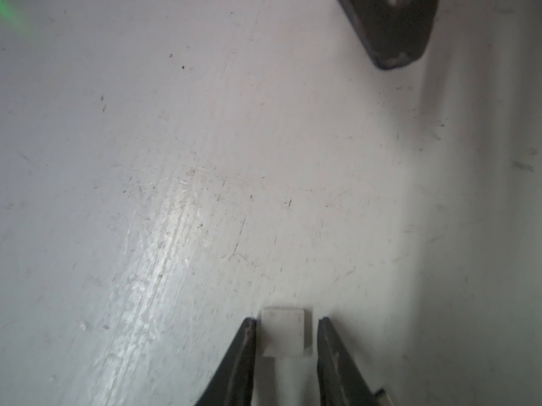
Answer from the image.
> Not the pixel distance, the real one: how far is the spot at pixel (x=215, y=290) from the spot at pixel (x=62, y=148) in metres? Round it. Number only.
0.11
> Need depth of the spot at pixel (x=26, y=129) from the camera. Report lengths in metres. Round it. Number only.
0.13
> For this image, determine the depth of the spot at pixel (x=215, y=290). Report lengths in metres. Round it. Number only.
0.10
> Q: distance between the spot at pixel (x=244, y=391) and the spot at pixel (x=346, y=259) in metres? Round it. Number only.
0.06
> Find the depth of the spot at pixel (x=244, y=391). Report lengths in metres. Round it. Number only.
0.08
> How far off is the spot at pixel (x=62, y=148) from whoever took this picture in metres? Round it. Number only.
0.13
> From where this photo was taken, how far away is the spot at pixel (x=331, y=134) in metres? Round it. Number only.
0.12
